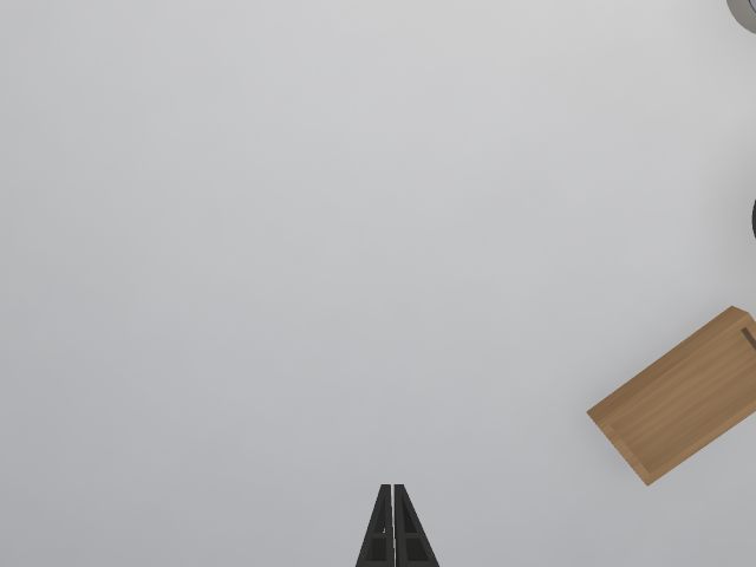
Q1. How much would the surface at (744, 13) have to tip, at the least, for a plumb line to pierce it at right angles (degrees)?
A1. 90 degrees.

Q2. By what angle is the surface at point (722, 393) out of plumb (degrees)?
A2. 90 degrees.

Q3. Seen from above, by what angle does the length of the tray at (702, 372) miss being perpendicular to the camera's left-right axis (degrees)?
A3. 52 degrees.

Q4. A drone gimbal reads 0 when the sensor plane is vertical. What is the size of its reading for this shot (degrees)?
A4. 77 degrees.

